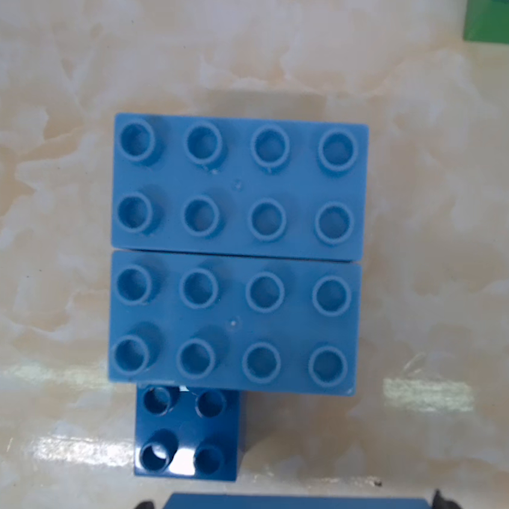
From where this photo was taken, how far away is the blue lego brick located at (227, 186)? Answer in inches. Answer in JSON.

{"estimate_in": 3.9}

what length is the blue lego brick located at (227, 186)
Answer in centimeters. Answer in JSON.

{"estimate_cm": 6.2}

